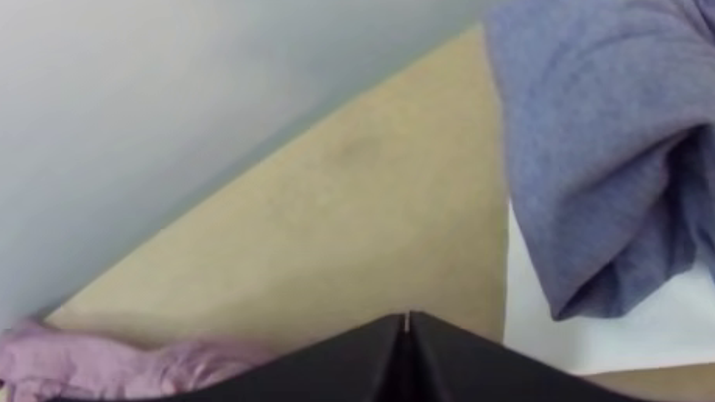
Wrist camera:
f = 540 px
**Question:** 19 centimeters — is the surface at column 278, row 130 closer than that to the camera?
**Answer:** no

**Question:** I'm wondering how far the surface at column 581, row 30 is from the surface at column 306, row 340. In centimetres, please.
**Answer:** about 22.1 centimeters

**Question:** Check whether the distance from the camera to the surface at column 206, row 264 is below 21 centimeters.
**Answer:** no

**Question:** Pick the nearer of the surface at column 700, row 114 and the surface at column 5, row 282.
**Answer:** the surface at column 700, row 114

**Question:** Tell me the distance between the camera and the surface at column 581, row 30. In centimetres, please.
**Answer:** about 18.5 centimeters

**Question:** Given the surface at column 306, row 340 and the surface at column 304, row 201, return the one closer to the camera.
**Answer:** the surface at column 306, row 340

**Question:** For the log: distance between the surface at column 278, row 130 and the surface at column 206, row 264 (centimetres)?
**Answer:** about 13.2 centimeters

